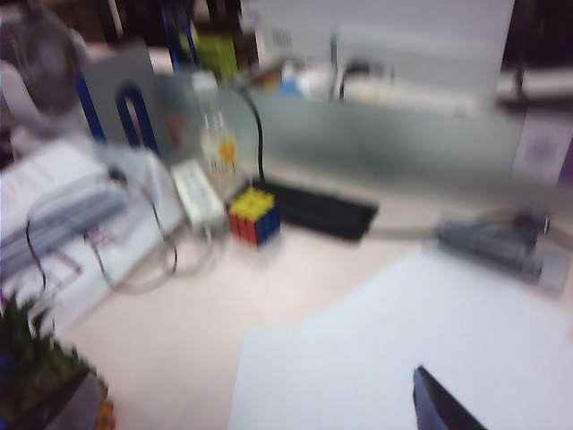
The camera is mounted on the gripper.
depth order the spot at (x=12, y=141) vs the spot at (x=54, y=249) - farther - The spot at (x=12, y=141).
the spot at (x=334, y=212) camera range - 0.694 metres.
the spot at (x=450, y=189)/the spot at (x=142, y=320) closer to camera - The spot at (x=142, y=320).
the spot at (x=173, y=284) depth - 0.599 metres.
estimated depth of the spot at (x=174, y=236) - 0.687 metres.
